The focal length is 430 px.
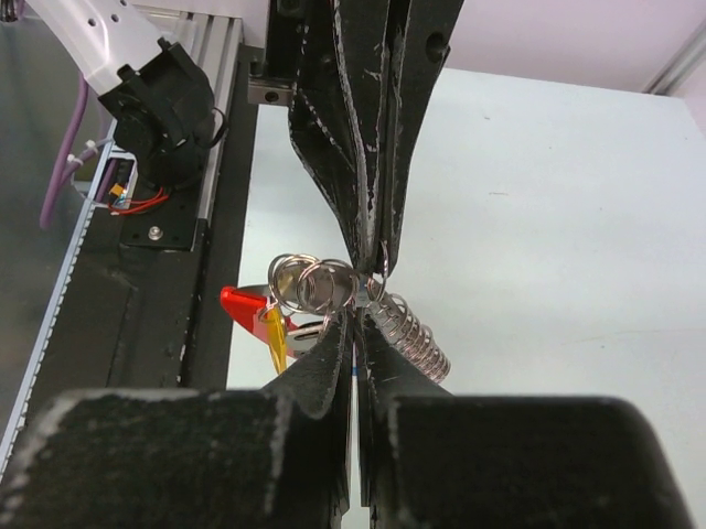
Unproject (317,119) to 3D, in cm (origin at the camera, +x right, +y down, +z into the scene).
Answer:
(-1.7, -6.0, 17.7)

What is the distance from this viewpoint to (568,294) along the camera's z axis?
0.499 m

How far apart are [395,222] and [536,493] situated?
13.1 centimetres

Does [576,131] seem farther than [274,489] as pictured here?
Yes

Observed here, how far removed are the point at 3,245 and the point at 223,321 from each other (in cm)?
23.1

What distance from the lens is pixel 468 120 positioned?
0.619m

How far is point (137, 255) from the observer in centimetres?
43.6

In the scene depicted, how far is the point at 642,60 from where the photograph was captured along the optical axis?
2.364ft

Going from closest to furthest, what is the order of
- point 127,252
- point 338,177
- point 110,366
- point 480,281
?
point 338,177, point 110,366, point 127,252, point 480,281

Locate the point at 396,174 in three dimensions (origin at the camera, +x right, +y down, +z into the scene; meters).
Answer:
(0.014, -0.033, 0.154)

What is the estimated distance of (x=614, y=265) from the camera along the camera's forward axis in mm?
531

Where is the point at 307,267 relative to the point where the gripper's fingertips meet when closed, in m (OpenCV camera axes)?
(-0.017, -0.017, 0.006)

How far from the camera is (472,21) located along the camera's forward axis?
0.661 metres

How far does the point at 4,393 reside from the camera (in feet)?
1.176

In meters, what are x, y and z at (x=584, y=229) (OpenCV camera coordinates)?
(0.291, -0.048, 0.552)

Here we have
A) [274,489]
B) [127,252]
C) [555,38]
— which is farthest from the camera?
[555,38]

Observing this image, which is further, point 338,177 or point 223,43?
point 223,43

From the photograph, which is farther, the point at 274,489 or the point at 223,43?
the point at 223,43

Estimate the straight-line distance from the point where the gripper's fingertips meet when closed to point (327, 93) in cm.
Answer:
9.4

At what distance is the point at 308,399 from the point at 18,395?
0.408m

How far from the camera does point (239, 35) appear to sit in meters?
0.639

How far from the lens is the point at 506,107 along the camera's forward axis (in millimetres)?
648

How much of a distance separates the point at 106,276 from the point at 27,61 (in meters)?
0.349

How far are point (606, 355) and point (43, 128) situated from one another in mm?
689

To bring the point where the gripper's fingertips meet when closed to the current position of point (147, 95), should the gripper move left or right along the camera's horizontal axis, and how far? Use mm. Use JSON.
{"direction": "left", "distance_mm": 176}

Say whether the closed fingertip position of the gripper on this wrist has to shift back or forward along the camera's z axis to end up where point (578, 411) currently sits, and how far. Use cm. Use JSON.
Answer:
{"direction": "back", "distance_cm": 11.6}

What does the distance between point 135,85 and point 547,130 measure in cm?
54.8
